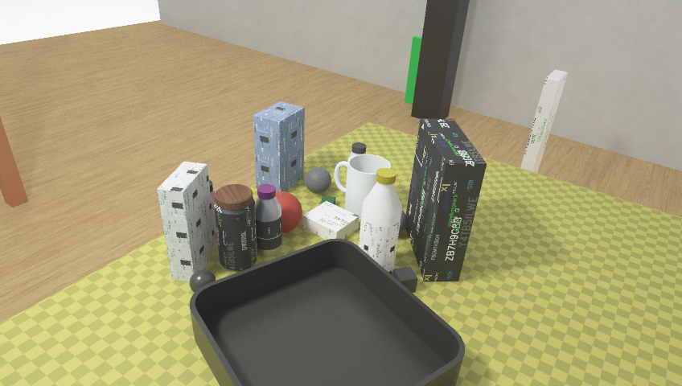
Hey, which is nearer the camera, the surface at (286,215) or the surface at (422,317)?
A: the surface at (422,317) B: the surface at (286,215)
A
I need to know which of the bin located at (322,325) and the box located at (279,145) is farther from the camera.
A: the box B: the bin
A
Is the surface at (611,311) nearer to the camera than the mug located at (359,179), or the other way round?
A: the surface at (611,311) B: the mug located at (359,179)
A
